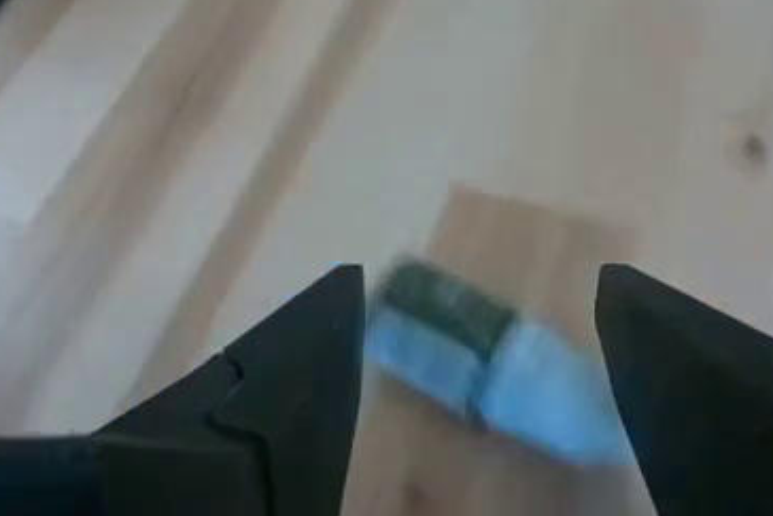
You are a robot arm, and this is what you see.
[request] fingertips—the lone dropper at (483, 359) distance, in m? Digits only.
[reply] 0.011
